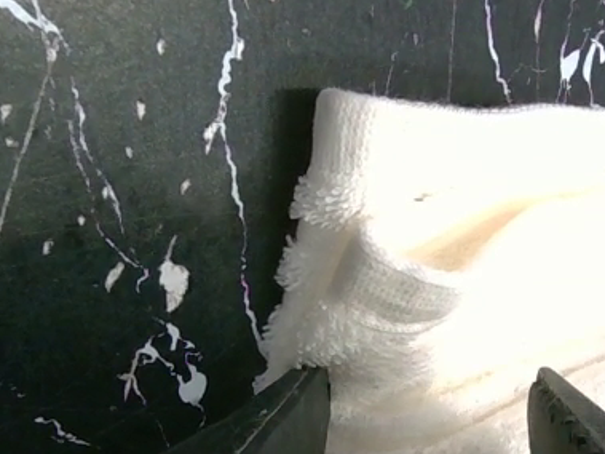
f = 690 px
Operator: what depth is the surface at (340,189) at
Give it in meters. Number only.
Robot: 0.137
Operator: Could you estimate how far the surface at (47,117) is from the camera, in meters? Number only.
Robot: 0.112
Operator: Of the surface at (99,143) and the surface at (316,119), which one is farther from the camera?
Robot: surface at (316,119)
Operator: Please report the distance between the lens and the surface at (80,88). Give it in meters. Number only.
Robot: 0.114
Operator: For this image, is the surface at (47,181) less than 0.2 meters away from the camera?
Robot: yes
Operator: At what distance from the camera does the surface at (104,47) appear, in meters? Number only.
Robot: 0.115
